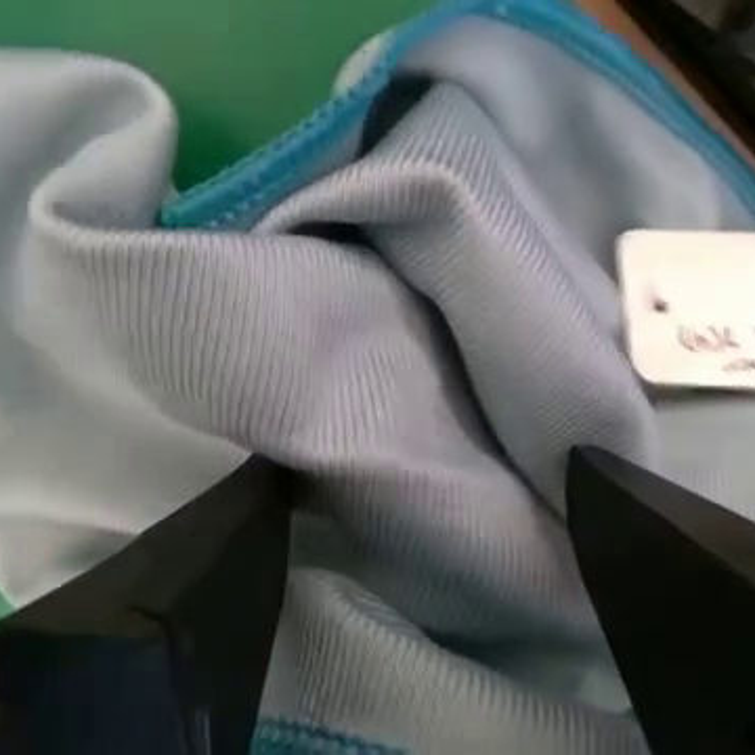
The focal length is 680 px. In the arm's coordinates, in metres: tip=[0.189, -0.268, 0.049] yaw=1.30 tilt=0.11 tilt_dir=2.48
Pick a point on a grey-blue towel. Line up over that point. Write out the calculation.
Grey-blue towel: pixel (384, 315)
Where the gripper would land: (428, 495)
Offset right in the image ≈ -0.007 m
Offset up in the image ≈ 0.028 m
Image right, in the arm's axes = (cos(yaw), sin(yaw)) = (cos(1.30), sin(1.30)) = (0.267, 0.964)
Image up, in the arm's axes = (-sin(yaw), cos(yaw)) = (-0.964, 0.267)
Move = offset right · image right + offset up · image up = -0.007 · (0.267, 0.964) + 0.028 · (-0.964, 0.267) = (-0.029, 0.001) m
Goal = tip + move = (0.189, -0.268) + (-0.029, 0.001) = (0.160, -0.267) m
Distance to move = √((-0.029)² + 0.001²) = 0.029 m
Lined up before moving (within 0.02 m)? 0.029 ≥ 0.02, so no
